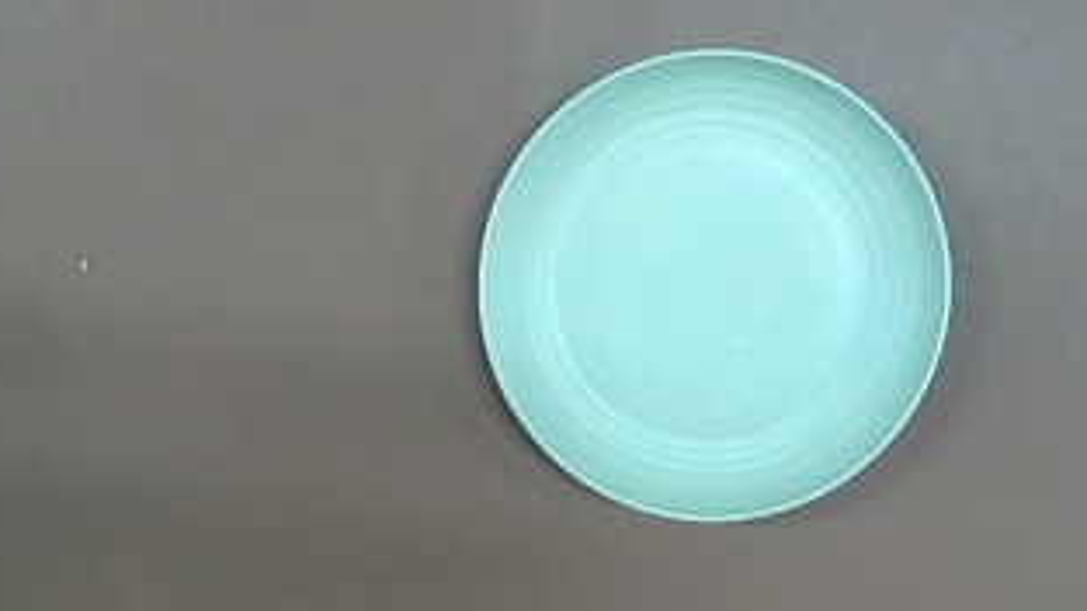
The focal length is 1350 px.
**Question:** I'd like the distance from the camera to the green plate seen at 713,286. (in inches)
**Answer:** 25.7 in.

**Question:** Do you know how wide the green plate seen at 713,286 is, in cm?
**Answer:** 22.6 cm.

